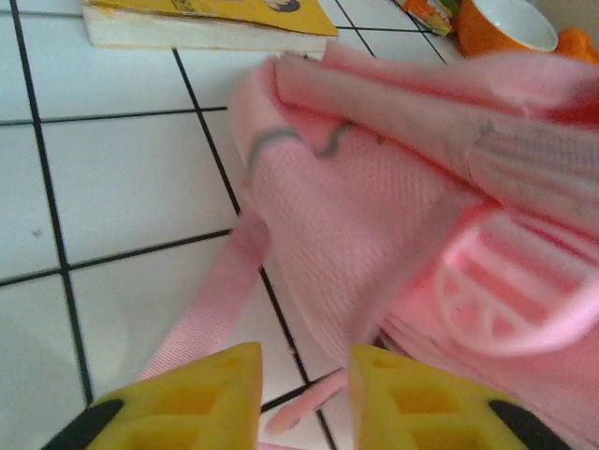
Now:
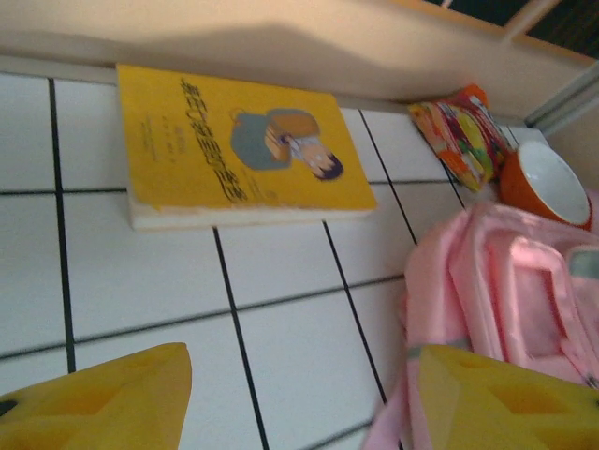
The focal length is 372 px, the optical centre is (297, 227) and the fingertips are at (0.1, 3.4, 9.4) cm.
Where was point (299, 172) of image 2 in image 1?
[254, 3]
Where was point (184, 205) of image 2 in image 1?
[134, 9]
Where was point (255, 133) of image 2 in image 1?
out of view
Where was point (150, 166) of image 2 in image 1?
out of view
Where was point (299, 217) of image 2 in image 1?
[259, 42]
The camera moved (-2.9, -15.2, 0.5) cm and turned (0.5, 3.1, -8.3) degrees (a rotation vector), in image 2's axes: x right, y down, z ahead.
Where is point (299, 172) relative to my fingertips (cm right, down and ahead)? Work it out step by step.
Match in image 1: (254, 3)
Lens distortion: small
Without the rotation = (254, 3) rotated by (-0.5, -3.1, 8.3) degrees = (266, 1)
Parallax in y = 1 - 172 = -171 px
Pixels from centre = 1 - 227 = -226 px
Depth = (focal length * move down - pixels from centre * move ahead) / parallax = (372 * (-15.2) - (-226) * 0.5) / (-171) = (-5654.4 - (-113)) / (-171) = -5541.4 / (-171) = 32.4 cm
Right of the camera = (x - centre x) * depth / focal length = (299 - 297) * 32.4 / 372 = 0.2 cm
Down from the camera = (y - centre y) * depth / focal length = (172 - 227) * 32.4 / 372 = -4.8 cm
Offset = (right, down, depth) - fingertips = (0.2, -4.8, 32.4) - (0.1, 3.4, 9.4) = (0.1, -8.2, 23.0) cm
Between the fingers? no
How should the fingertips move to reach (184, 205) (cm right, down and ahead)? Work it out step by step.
Match in image 1: (134, 9)
Lens distortion: small
Without the rotation = (134, 9) rotated by (-0.5, -3.1, 8.3) degrees = (144, -15)
Parallax in y = -15 - 205 = -220 px
Pixels from centre = -15 - 227 = -242 px
Depth = (focal length * move down - pixels from centre * move ahead) / parallax = (372 * (-15.2) - (-242) * 0.5) / (-220) = (-5654.4 - (-121)) / (-220) = -5533.4 / (-220) = 25.2 cm
Right of the camera = (x - centre x) * depth / focal length = (184 - 297) * 25.2 / 372 = -7.7 cm
Down from the camera = (y - centre y) * depth / focal length = (205 - 227) * 25.2 / 372 = -1.5 cm
Offset = (right, down, depth) - fingertips = (-7.7, -1.5, 25.2) - (0.1, 3.4, 9.4) = (-7.8, -4.9, 15.8) cm
Between the fingers? no
